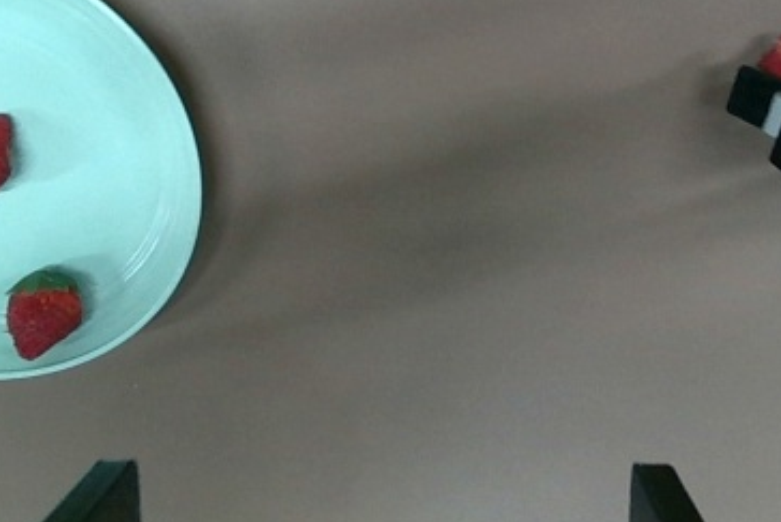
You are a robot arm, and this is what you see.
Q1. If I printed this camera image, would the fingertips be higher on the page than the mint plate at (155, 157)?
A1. no

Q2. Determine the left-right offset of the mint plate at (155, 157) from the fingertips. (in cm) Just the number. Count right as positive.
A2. -11.7

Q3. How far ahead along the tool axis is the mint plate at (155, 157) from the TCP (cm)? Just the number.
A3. 21.0

